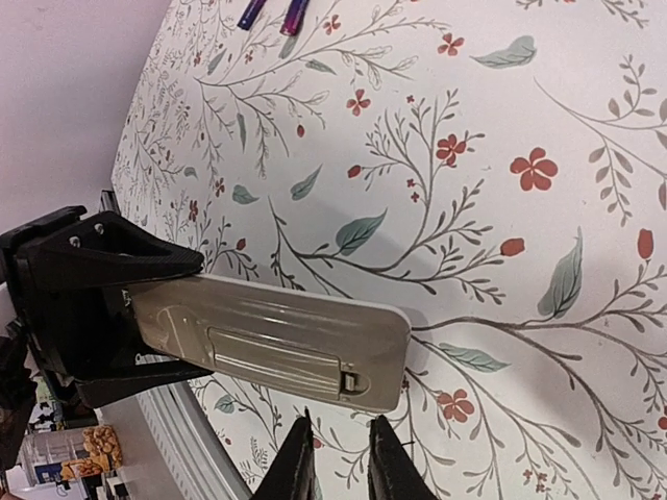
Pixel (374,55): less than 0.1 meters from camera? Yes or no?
No

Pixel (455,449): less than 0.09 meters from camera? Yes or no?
No

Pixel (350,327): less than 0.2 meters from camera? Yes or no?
Yes

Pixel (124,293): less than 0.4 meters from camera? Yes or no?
Yes

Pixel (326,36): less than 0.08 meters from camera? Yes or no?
No

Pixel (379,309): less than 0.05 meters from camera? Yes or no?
No

